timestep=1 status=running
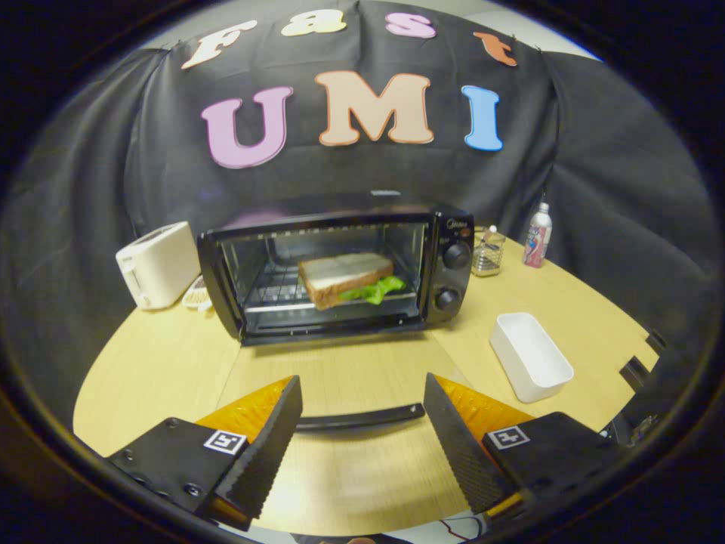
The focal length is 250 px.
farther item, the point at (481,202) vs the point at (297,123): point at (481,202)
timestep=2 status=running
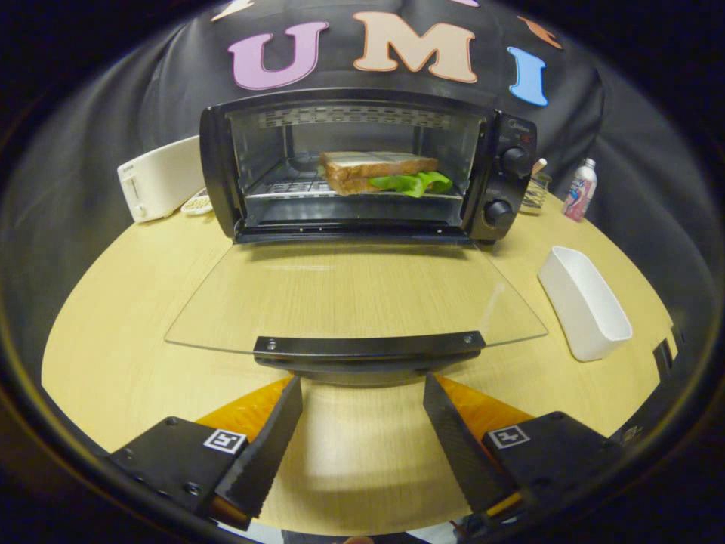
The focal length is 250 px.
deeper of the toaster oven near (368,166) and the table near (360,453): toaster oven
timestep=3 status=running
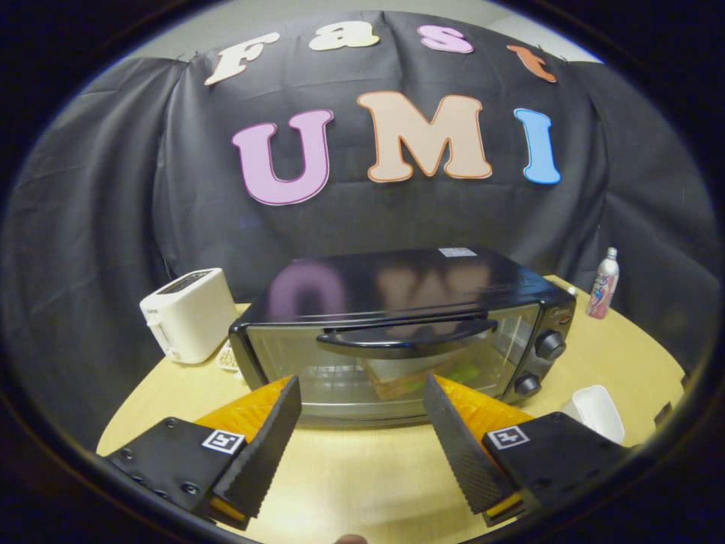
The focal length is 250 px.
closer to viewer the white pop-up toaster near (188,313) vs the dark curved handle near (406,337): dark curved handle
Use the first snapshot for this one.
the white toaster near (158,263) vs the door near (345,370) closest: door
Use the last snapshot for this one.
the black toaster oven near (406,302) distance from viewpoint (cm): 20.1
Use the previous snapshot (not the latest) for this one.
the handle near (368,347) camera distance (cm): 13.6
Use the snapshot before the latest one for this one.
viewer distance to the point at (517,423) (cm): 6.9
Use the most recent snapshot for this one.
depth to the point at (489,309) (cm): 17.6
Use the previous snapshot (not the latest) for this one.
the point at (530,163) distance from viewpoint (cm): 19.0
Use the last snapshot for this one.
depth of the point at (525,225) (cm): 64.9
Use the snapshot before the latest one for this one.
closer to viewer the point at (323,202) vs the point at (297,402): point at (297,402)
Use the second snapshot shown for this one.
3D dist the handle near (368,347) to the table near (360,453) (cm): 8.2
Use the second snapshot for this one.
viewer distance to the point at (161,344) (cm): 16.5
